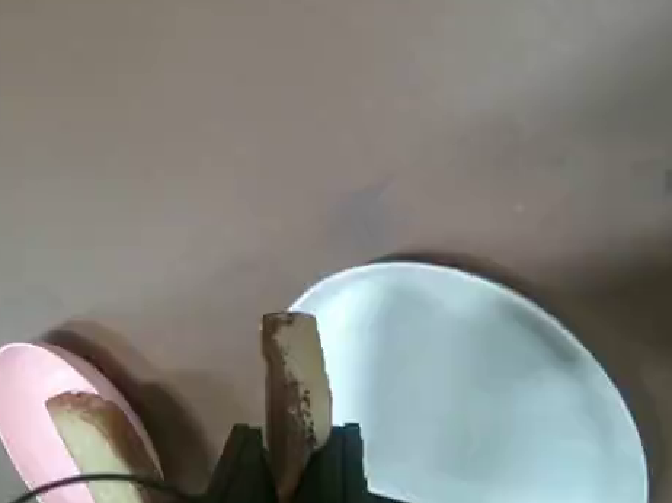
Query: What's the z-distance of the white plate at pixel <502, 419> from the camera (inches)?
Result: 10.0 inches
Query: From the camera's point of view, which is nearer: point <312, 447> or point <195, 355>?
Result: point <312, 447>
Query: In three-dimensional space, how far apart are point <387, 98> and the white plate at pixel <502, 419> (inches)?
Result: 6.0 inches
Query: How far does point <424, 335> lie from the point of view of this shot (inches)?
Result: 10.2 inches
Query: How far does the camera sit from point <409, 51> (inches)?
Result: 9.1 inches
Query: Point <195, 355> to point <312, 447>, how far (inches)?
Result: 9.7 inches
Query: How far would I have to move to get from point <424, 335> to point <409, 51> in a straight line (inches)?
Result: 4.9 inches
